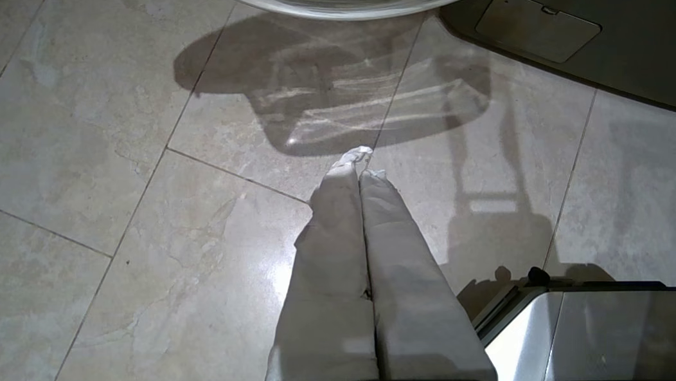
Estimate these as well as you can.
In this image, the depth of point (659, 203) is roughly 74 cm.
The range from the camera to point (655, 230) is 73 cm.
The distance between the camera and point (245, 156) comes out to 72 cm.
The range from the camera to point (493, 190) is 73 cm.
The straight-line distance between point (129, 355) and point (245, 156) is 37 cm.
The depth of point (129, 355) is 65 cm.
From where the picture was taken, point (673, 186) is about 74 cm away.
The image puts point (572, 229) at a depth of 72 cm.
